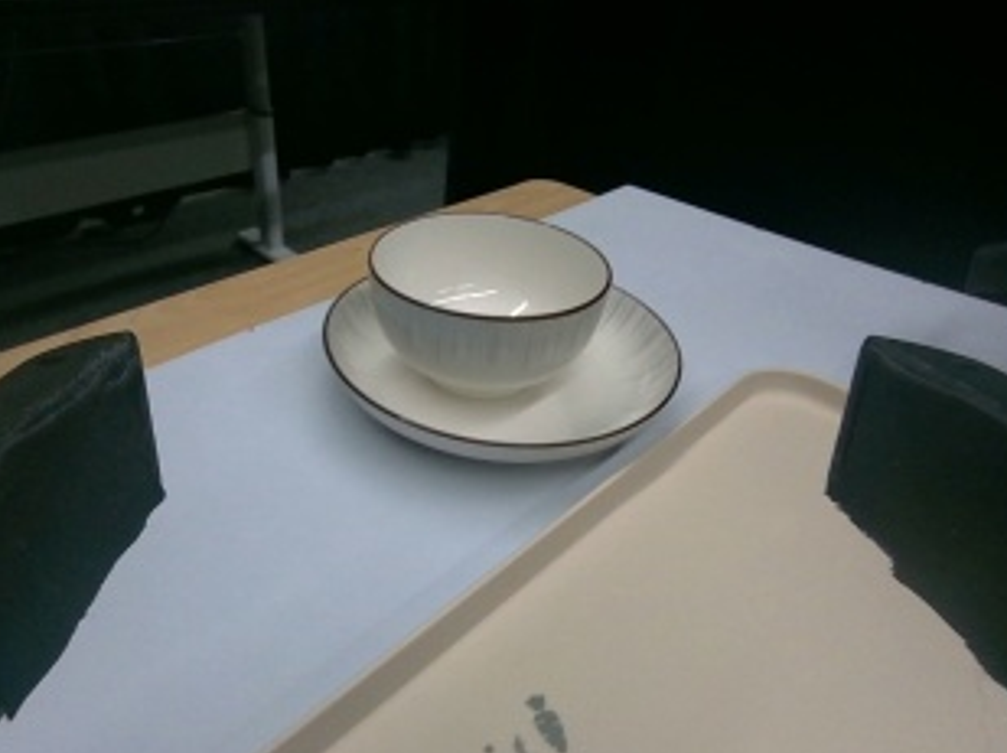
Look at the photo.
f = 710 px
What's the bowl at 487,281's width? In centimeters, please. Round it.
approximately 10 centimeters
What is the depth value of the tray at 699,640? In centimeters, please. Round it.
approximately 25 centimeters
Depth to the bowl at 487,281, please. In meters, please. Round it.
approximately 0.39 meters
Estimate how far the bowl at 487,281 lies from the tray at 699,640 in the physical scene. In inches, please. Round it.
approximately 8 inches
